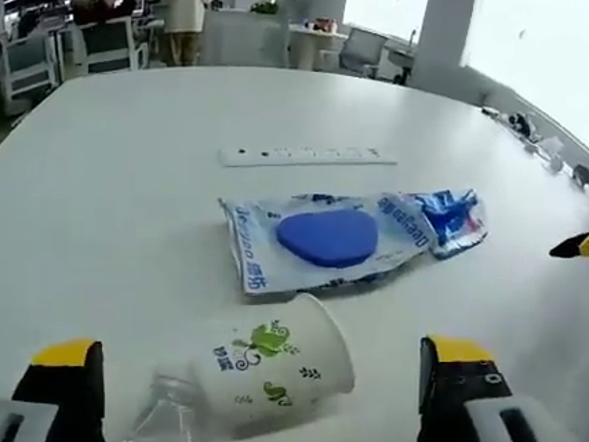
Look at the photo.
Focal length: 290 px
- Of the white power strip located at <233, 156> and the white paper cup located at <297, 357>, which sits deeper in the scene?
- the white power strip
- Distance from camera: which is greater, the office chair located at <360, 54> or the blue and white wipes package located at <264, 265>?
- the office chair
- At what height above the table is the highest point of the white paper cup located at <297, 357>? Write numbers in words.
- six centimetres
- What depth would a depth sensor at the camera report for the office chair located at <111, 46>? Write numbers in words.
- one hundred eighty-three centimetres
